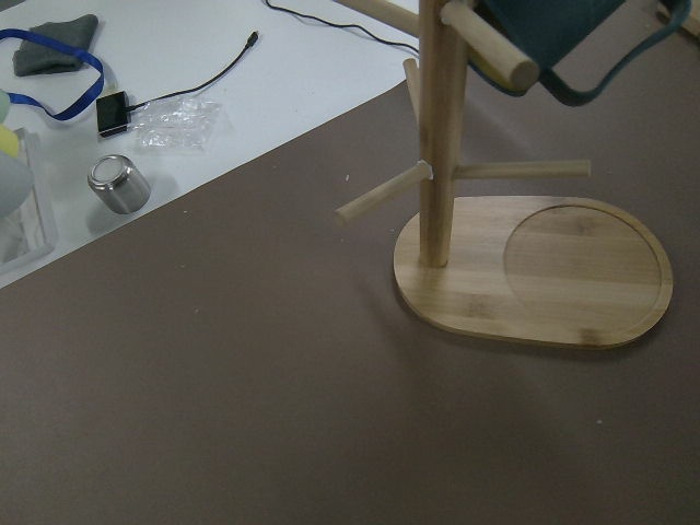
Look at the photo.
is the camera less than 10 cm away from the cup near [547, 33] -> no
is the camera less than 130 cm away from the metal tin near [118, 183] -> yes
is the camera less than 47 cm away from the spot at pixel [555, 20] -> yes
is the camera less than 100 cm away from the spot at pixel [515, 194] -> yes
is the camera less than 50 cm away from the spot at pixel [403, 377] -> yes
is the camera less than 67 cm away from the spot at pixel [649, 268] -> yes
